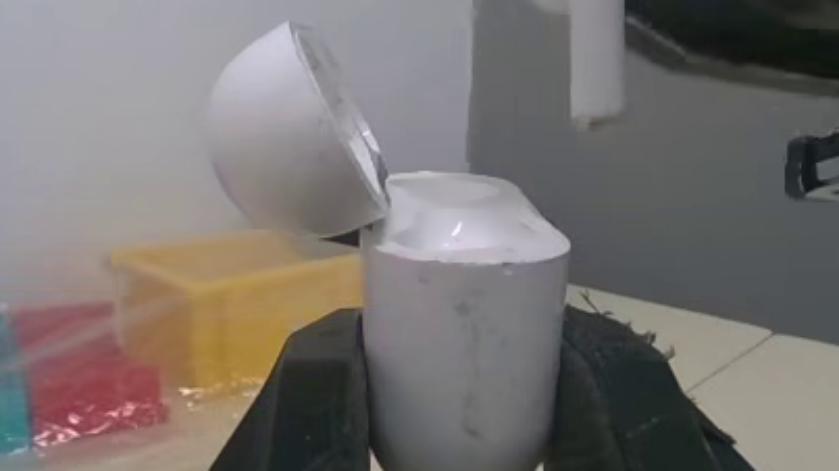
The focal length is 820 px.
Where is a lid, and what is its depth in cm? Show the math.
Pixel: (294, 153)
Edges: (243, 51), (334, 234)
Size in pixels = √((334 - 243)² + (234 - 51)²) = 204 px
Real size ≈ 1.9 cm
Distance = focal length × real size / size in pixels = 820 × 1.9 / 204 = 7.6 cm
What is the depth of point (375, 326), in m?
0.08
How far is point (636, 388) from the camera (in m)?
0.07
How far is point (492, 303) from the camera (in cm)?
7.5
